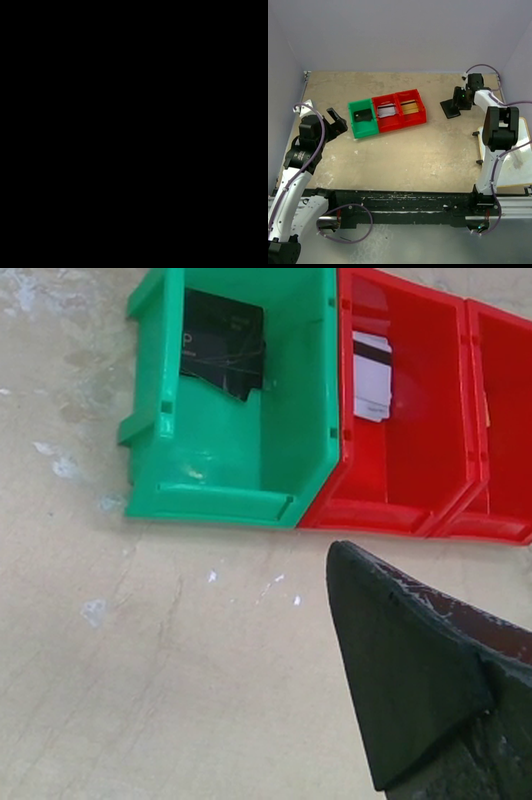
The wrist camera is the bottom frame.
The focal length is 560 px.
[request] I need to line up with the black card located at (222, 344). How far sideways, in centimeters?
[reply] Roughly 3.6 cm right for the black card located at (222, 344).
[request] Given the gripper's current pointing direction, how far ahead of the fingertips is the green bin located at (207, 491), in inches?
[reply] About 5.3 in.
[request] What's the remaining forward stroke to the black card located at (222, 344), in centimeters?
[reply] About 25.5 cm along the axis.
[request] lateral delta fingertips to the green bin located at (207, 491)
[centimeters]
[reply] Approximately 2.3 cm right.
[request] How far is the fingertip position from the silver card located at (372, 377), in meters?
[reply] 0.358 m from the fingertips.
